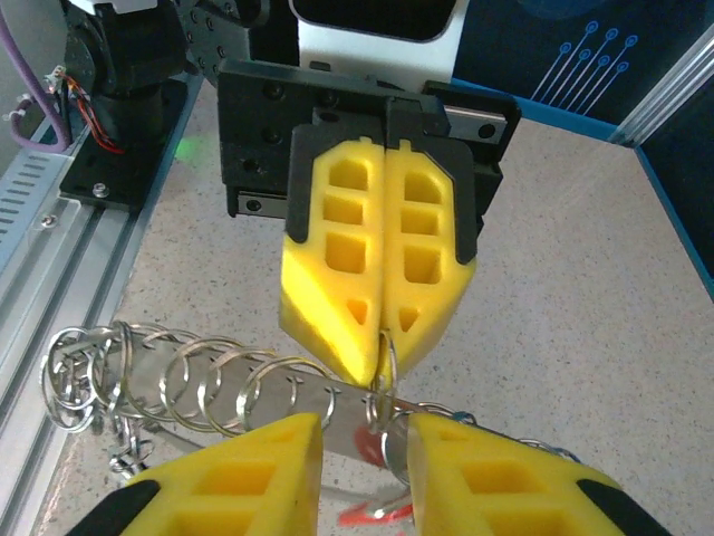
What distance is the flat metal strip located at column 324, row 396 from the camera at? Give it in cm. Format: JSON
Answer: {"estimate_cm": 10.6}
Is the camera closer to pixel column 354, row 514 than to pixel column 493, row 409? Format: JSON
Answer: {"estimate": true}
Say whether pixel column 169, row 36 sits closer to the lens than pixel column 639, row 24 does. Format: JSON
Answer: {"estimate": true}
Please compare pixel column 362, row 92 and pixel column 42, row 44 and say which is nearer to the camera. Format: JSON
Answer: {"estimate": "pixel column 362, row 92"}
Depth estimate for pixel column 52, row 210, please. Give it in cm. Format: JSON
Answer: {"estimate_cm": 38.5}
How far apart, point to point, are pixel column 639, row 24 and pixel column 493, row 409? Give it in cm. Format: JSON
Answer: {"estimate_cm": 65.1}
